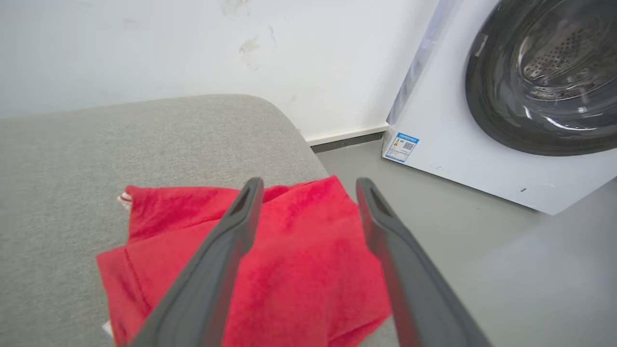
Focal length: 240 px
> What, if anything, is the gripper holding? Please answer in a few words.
Nothing; its jaws are open
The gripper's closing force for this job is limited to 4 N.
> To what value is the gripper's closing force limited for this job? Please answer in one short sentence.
The gripper's closing force is limited to 4 N.
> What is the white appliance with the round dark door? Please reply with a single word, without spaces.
Washer
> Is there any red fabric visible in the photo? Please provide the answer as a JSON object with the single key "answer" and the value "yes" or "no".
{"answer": "yes"}
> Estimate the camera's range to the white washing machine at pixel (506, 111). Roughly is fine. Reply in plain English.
58 cm or so.
